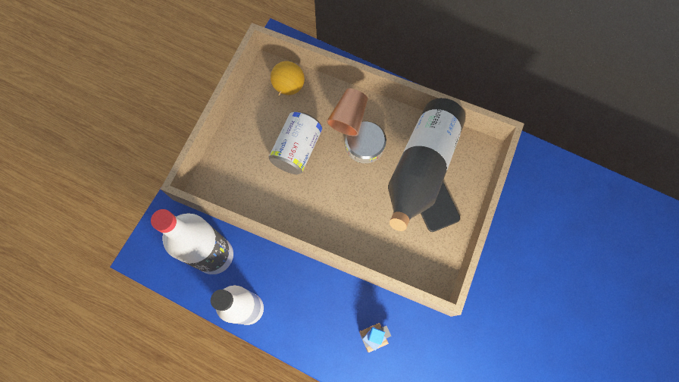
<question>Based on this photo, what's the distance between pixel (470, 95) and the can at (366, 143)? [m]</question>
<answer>Roughly 0.574 metres.</answer>
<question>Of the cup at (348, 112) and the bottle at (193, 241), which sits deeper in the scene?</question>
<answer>The cup is further.</answer>
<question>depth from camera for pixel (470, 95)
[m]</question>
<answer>It's roughly 1.416 metres from the lens.</answer>
